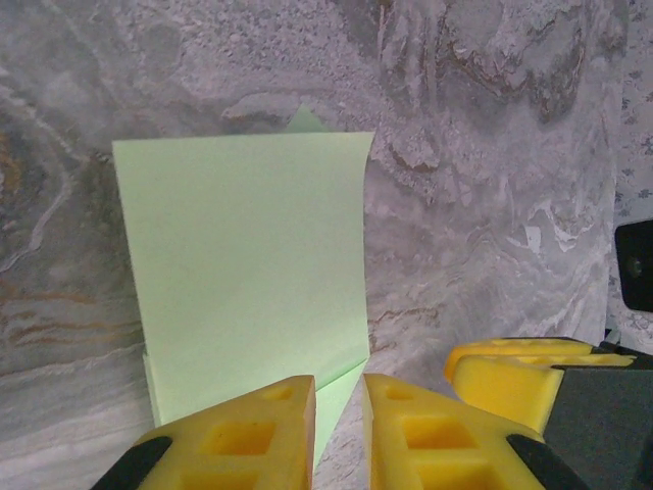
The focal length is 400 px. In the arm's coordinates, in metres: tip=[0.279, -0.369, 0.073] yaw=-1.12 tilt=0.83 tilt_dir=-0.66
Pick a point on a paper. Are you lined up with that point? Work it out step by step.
Paper: pixel (245, 265)
Where the gripper would land if it went straight down: (225, 340)
Offset right in the image ≈ 0.007 m
Offset up in the image ≈ 0.024 m
Image right, in the arm's axes = (cos(yaw), sin(yaw)) = (cos(-1.12), sin(-1.12)) = (0.436, -0.900)
Image up, in the arm's axes = (-sin(yaw), cos(yaw)) = (0.900, 0.436)
Move = offset right × image right + offset up × image up = 0.007 × (0.436, -0.900) + 0.024 × (0.900, 0.436) = (0.025, 0.004) m
Goal = tip + move = (0.279, -0.369) + (0.025, 0.004) = (0.304, -0.365) m
Distance to move = √(0.025² + 0.004²) = 0.025 m
Lined up (within 0.02 m)? 0.025 ≥ 0.02, so no
